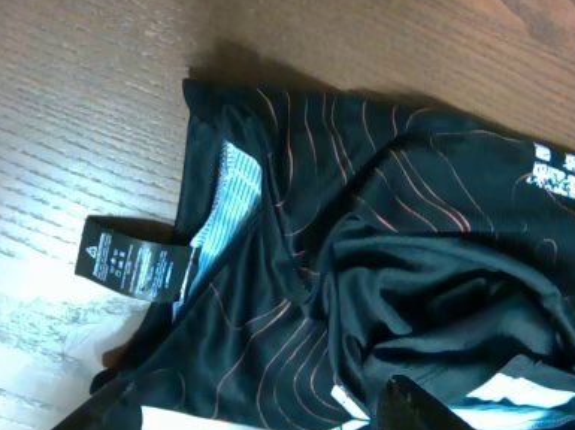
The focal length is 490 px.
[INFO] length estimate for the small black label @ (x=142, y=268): 5.1 centimeters
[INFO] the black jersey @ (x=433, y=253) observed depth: 23.8 centimeters
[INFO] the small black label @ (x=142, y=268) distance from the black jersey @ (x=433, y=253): 14.0 centimeters
